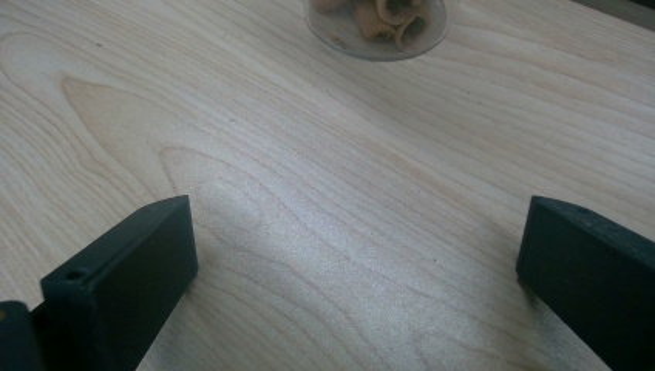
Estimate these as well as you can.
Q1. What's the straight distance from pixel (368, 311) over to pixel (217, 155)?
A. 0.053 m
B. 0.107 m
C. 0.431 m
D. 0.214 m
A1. A. 0.053 m

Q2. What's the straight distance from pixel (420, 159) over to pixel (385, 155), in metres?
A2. 0.009 m.

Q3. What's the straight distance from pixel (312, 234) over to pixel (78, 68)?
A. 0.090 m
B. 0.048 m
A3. A. 0.090 m

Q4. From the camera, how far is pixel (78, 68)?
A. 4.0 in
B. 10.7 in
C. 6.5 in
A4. A. 4.0 in

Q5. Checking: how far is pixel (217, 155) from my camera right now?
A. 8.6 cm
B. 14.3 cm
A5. A. 8.6 cm

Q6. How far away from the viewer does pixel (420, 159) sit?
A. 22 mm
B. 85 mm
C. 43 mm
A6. B. 85 mm

